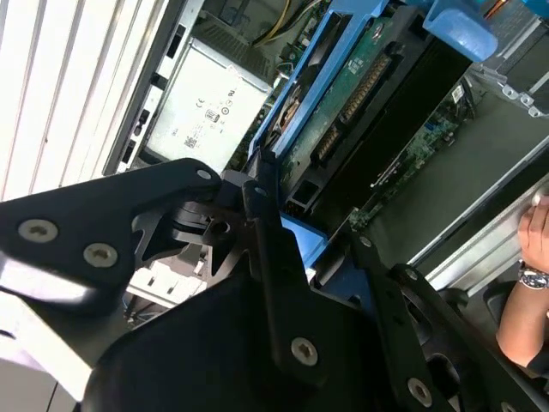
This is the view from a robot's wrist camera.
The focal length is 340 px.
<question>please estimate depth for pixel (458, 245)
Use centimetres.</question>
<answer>~36.3 cm</answer>
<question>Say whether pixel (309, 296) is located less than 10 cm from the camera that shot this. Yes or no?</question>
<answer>Yes</answer>
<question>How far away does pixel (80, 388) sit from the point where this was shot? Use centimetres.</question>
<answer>~5.9 cm</answer>
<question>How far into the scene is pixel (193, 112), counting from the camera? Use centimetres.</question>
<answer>~31.0 cm</answer>
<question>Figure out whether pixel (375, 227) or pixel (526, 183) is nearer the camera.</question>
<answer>Pixel (526, 183)</answer>
